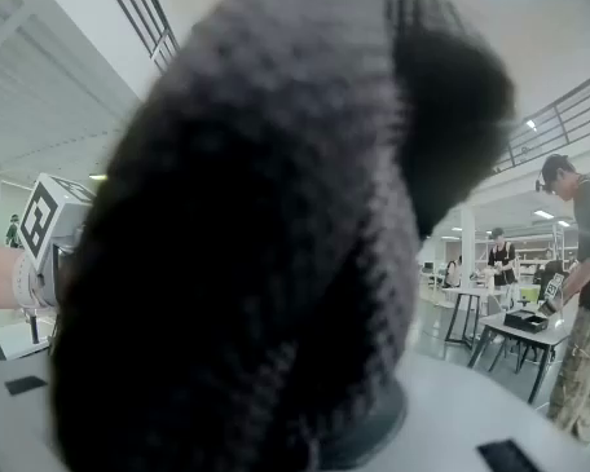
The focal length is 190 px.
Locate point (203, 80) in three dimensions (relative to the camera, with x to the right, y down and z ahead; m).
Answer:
(-0.028, -0.052, 0.049)

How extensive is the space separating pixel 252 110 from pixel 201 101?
0.059 ft

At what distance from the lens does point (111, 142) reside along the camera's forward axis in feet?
5.661

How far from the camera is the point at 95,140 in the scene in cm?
156.9

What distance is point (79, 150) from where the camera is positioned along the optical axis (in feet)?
5.353

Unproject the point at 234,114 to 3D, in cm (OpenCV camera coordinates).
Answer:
(-1.8, -4.0, 5.4)

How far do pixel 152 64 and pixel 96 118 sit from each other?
3.043ft

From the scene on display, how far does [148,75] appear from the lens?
1.123m

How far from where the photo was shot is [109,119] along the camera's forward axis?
4.328 ft

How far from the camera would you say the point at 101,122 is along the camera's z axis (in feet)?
4.326

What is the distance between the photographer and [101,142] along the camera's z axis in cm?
165.8

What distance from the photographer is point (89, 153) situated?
177.9 cm

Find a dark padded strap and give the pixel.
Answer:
(265, 252)
